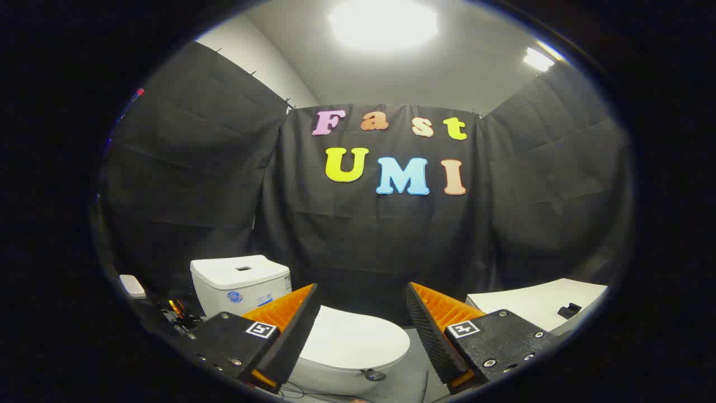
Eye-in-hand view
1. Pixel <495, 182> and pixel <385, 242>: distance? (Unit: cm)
92.1
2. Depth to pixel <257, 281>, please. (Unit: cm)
48.1
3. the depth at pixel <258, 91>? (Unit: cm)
102.0
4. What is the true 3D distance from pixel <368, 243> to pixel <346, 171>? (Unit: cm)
59.1
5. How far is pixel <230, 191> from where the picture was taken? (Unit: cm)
101.4
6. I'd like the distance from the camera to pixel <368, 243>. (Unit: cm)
118.4
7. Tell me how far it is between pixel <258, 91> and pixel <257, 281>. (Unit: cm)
159.5
